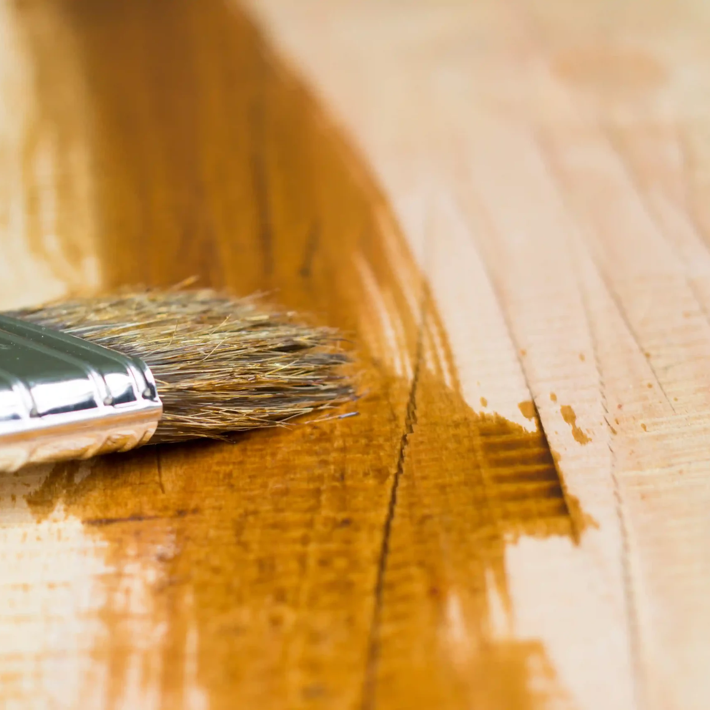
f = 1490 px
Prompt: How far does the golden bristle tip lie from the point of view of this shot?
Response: 32.0 cm

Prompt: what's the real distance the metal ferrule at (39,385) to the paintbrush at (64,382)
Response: 0.6 cm

